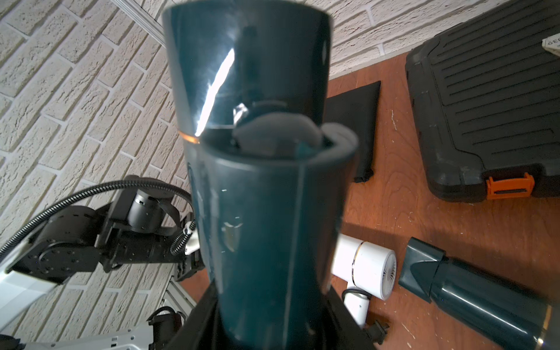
> camera to the spot at [390, 283] distance pls
A rough figure will do.
About 291 mm.
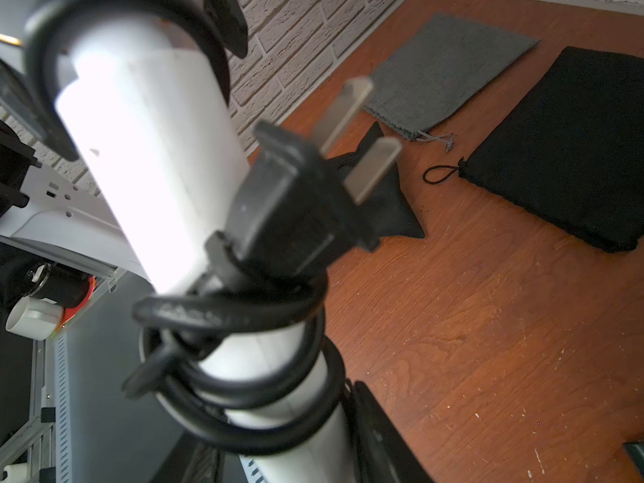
> camera to the flat grey pouch @ [446, 70] distance pls
A rough figure will do.
About 518 mm.
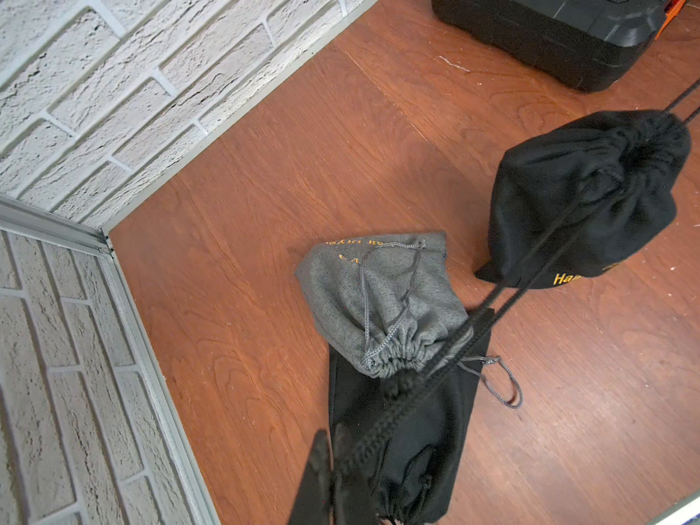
> camera to the spot at [3, 123] distance pls
A rough figure will do.
About 356 mm.
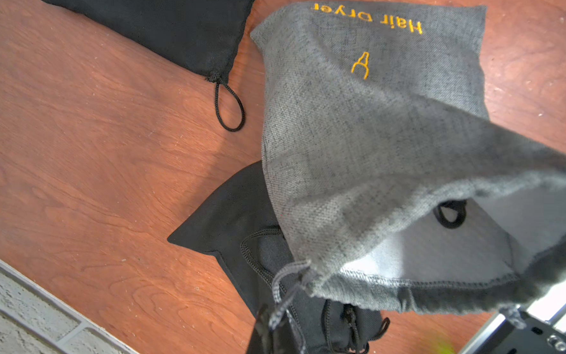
> camera to the spot at [128, 123] distance pls
A rough figure will do.
About 268 mm.
